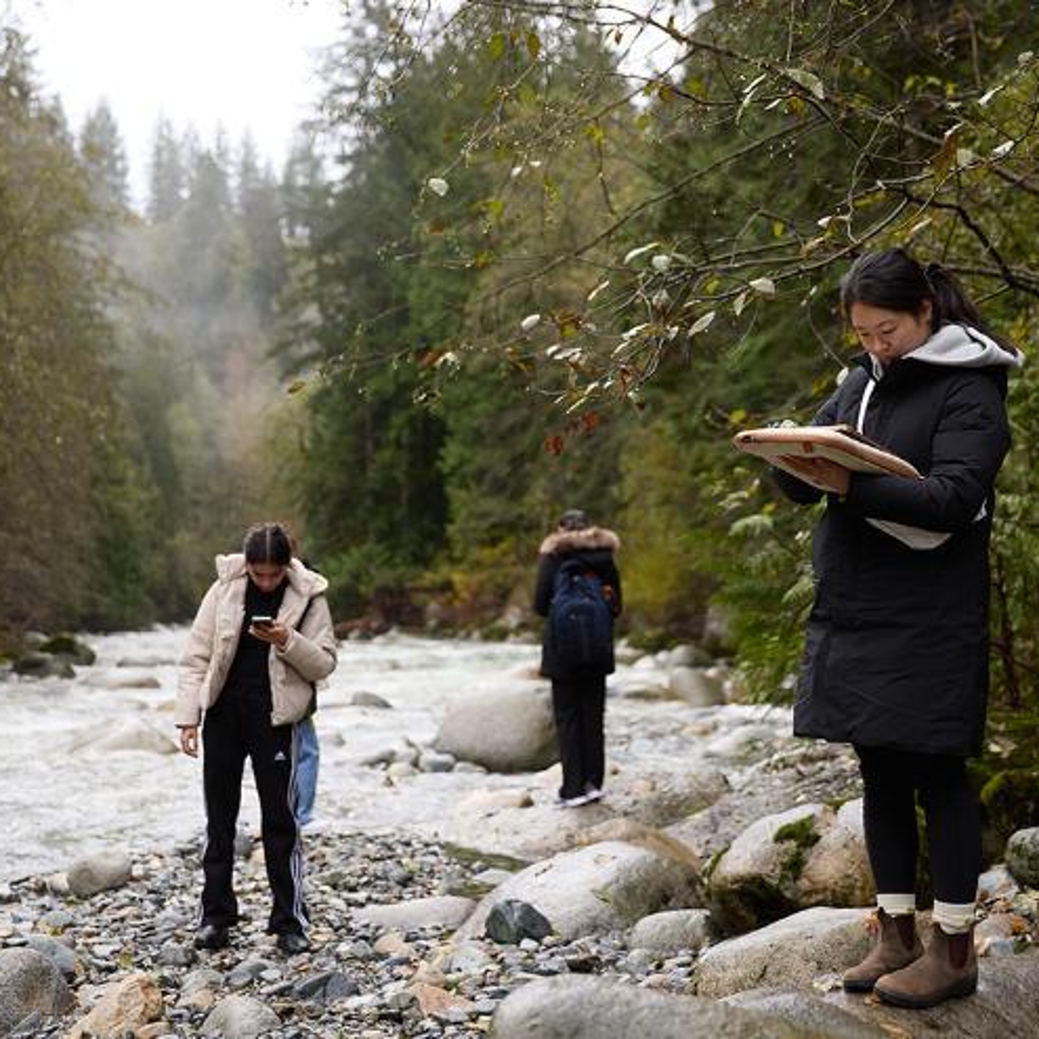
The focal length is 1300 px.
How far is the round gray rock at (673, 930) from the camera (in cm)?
593.0
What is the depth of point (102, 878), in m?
7.37
